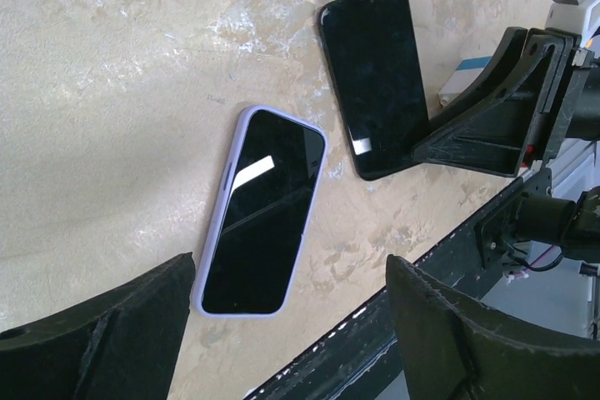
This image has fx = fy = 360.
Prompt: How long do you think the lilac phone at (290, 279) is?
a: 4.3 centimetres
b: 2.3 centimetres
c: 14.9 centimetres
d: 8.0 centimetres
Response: c

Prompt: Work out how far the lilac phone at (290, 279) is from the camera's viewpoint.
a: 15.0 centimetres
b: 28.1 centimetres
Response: b

